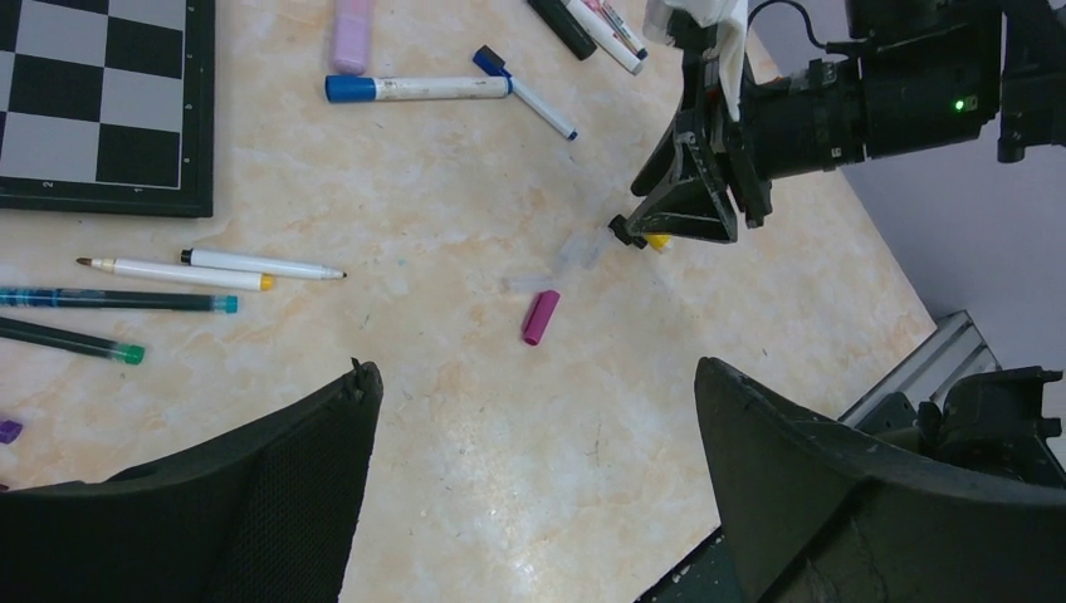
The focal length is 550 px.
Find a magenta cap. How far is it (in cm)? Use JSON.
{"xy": [542, 308], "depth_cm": 37.6}
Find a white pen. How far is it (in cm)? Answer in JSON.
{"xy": [205, 258], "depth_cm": 29.2}
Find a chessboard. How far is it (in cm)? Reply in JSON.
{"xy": [104, 59], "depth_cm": 29.3}
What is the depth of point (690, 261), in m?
0.473
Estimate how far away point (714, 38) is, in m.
0.266
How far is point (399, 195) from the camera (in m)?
0.368
